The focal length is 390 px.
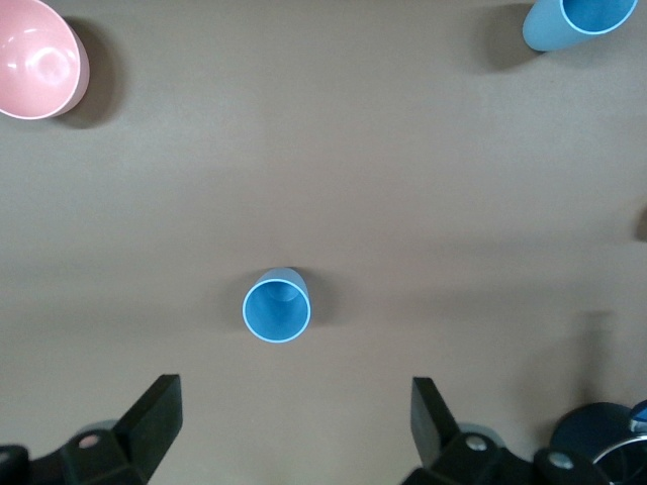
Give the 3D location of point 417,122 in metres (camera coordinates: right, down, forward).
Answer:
(0.119, -0.159, 0.511)

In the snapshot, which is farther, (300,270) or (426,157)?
(300,270)

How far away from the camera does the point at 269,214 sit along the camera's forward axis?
0.538 metres

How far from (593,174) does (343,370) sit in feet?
1.455

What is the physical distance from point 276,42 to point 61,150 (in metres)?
0.322

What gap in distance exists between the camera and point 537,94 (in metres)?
0.503

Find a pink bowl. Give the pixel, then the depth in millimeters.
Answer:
(35, 60), 489 millimeters

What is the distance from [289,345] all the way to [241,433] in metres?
0.172

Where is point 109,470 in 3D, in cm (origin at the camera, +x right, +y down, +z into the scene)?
(-5.2, 5.4, 9.3)

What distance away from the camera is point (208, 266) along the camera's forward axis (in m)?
0.554

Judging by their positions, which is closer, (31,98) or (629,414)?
(31,98)

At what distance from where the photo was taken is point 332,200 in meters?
0.533

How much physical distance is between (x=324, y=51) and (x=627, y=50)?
0.383m

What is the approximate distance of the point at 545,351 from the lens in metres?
0.576

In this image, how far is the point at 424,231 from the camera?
0.541 metres

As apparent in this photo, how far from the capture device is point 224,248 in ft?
1.799

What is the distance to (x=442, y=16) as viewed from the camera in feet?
1.592
